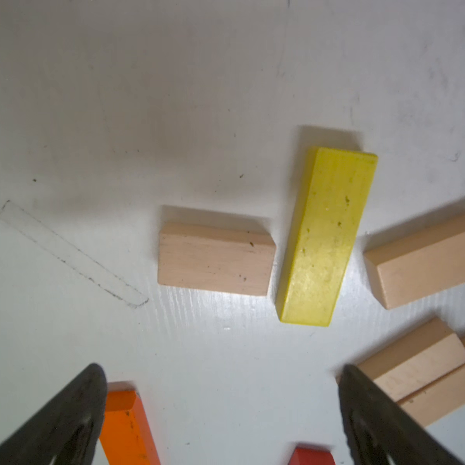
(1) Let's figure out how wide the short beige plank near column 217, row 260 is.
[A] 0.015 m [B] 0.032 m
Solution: B
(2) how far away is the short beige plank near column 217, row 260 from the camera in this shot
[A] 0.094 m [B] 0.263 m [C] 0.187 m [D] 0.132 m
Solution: D
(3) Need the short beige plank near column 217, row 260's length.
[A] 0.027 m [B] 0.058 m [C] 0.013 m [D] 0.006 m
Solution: B
